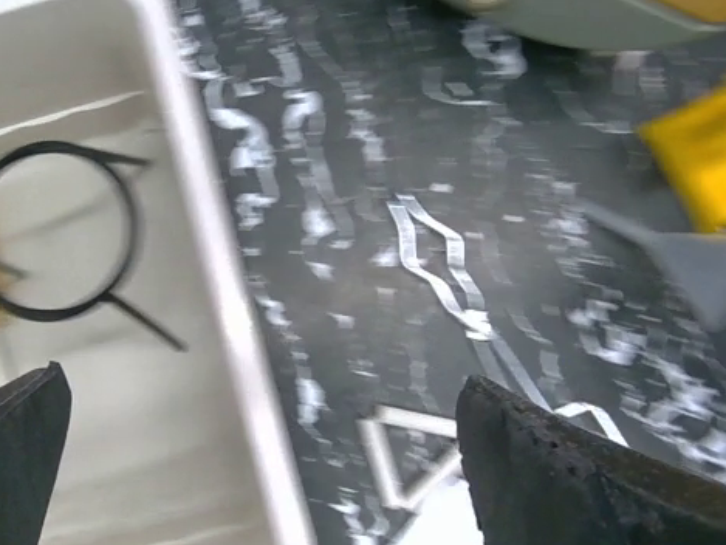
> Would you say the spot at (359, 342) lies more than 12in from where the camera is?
yes
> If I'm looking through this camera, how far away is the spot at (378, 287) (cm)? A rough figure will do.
The depth is 42cm.
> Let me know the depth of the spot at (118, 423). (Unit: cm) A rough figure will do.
It's about 40cm away.
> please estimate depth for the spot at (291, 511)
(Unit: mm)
Roughly 264mm from the viewpoint.
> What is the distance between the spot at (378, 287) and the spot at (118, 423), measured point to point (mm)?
It's about 183mm.
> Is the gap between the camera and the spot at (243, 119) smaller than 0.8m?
yes
